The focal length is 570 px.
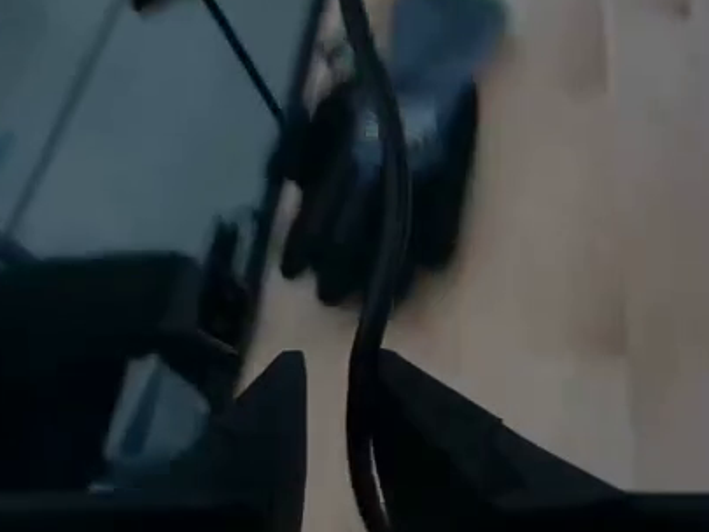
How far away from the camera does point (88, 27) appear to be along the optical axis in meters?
2.74

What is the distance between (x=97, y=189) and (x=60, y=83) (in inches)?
38.32

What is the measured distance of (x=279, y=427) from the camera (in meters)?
0.07

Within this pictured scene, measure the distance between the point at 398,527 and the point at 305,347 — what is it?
247 mm

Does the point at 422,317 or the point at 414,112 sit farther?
the point at 414,112

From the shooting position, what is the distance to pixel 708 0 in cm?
32.6

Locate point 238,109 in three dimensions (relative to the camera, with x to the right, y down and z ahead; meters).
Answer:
(-0.375, -0.504, 1.802)

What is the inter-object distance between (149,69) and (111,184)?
57.5cm

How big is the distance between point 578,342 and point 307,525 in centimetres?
15.5

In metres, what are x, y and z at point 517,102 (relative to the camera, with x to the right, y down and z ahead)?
(0.095, -0.097, 0.349)

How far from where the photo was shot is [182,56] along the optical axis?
2131mm

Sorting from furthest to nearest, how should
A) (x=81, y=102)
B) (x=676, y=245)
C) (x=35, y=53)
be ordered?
(x=35, y=53) > (x=81, y=102) > (x=676, y=245)

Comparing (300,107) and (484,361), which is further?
(300,107)

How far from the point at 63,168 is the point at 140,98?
1.391 feet

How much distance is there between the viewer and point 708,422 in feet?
0.76

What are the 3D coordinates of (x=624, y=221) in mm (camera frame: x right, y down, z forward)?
(127, -21, 286)

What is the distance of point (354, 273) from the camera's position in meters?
0.30

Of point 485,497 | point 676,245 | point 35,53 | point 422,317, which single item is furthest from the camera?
point 35,53

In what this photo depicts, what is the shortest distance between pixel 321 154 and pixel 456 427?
0.929ft

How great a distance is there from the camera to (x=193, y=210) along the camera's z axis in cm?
166.6

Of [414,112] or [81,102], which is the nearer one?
[414,112]

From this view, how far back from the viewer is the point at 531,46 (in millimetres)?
365

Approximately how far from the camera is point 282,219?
15.20 inches
